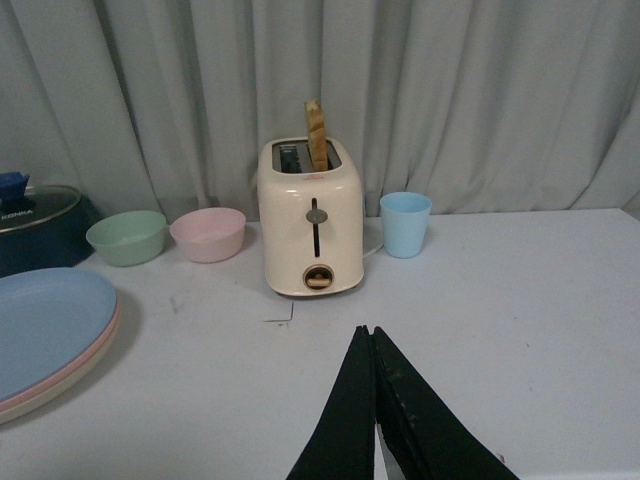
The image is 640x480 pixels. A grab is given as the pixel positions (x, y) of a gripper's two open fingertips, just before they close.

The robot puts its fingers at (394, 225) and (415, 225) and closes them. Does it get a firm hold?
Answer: No

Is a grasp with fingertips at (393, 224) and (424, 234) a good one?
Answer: No

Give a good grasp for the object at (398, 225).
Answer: [[374, 223], [431, 231]]

